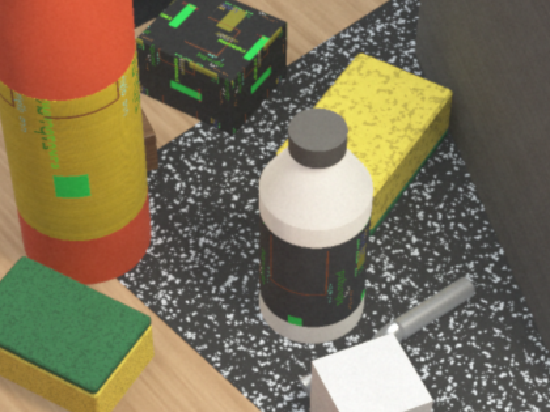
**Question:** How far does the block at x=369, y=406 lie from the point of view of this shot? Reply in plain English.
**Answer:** Roughly 80.8cm.

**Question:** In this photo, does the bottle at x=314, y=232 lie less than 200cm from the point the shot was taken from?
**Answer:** Yep.

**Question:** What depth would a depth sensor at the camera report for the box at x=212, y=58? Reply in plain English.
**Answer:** Its depth is about 97.2cm.

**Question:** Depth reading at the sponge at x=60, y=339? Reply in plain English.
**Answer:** I'd say 84.7cm.

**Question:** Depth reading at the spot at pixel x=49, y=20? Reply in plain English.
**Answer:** Roughly 77.1cm.

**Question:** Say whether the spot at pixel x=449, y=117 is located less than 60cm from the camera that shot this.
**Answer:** Nope.

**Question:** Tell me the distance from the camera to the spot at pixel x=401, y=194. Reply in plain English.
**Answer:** That's 96.0cm.

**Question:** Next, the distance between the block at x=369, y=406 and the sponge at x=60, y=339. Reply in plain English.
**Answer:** Just about 17.0cm.

